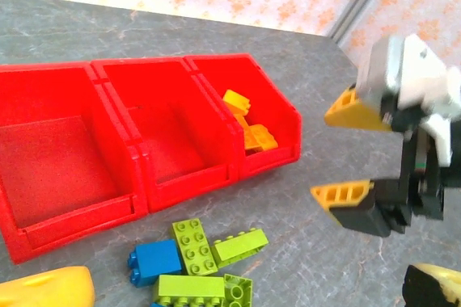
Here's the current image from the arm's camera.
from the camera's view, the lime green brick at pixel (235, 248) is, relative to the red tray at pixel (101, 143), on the right.
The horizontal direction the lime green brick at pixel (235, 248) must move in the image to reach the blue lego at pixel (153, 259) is left.
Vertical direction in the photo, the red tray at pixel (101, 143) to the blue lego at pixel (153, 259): down.
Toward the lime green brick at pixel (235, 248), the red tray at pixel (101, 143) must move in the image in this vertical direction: down.
